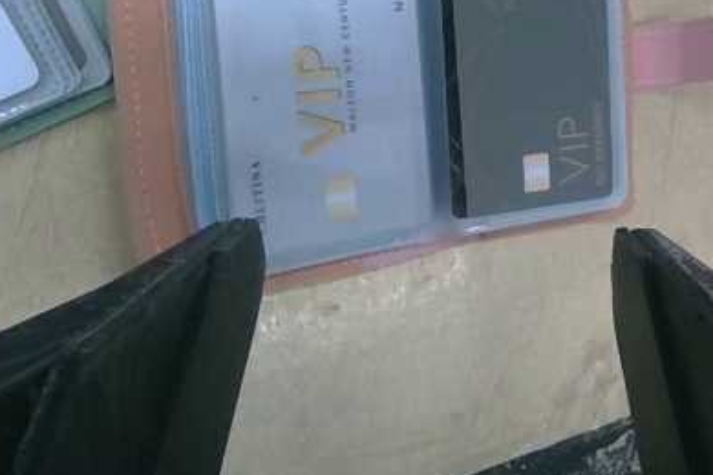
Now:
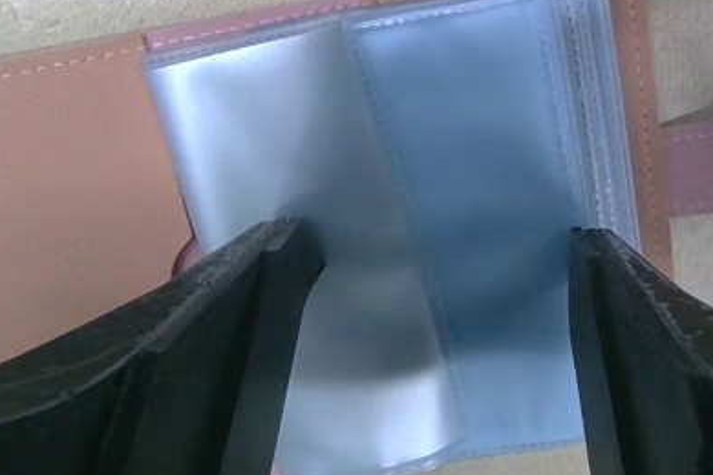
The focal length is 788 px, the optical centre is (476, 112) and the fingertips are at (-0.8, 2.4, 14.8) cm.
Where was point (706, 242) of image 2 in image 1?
[649, 102]
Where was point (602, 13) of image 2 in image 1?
out of view
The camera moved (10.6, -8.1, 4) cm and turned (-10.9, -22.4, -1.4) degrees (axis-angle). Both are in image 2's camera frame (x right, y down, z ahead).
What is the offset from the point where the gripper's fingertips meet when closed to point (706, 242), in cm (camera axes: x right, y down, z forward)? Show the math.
Match in image 1: (649, 102)
Lens distortion: small
With the camera's turn undone = (649, 102) rotated by (10.9, 22.4, 1.4) degrees = (1036, -59)
Shift in x = 1036 - 706 = 330 px
Pixels from centre = 1036 - 476 = 560 px
Depth = (focal length * move right - pixels from centre * move ahead) / shift = (788 * 10.6 - 560 * 4) / 330 = (8352.8 - 2240) / 330 = 6112.8 / 330 = 18.5 cm
Right of the camera = (x - centre x) * depth / focal length = (706 - 476) * 18.5 / 788 = 5.4 cm
Down from the camera = (y - centre y) * depth / focal length = (242 - 112) * 18.5 / 788 = 3.1 cm
From the fingertips = (right, down, depth) - fingertips = (5.4, 3.1, 18.5) - (-0.8, 2.4, 14.8) = (6.2, 0.7, 3.7) cm
Would closing now pinch that exact spot? no
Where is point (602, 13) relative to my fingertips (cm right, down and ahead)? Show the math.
Match in image 1: out of view, so can't triangulate
Depth ≈ 15.3 cm
Right of the camera = (x - centre x) * depth / focal length = (602 - 476) * 15.3 / 788 = 2.4 cm
Down from the camera = (y - centre y) * depth / focal length = (13 - 112) * 15.3 / 788 = -1.9 cm
From the fingertips = (right, down, depth) - fingertips = (2.4, -1.9, 15.3) - (-0.8, 2.4, 14.8) = (3.2, -4.3, 0.5) cm
Would closing now pinch that exact spot? no
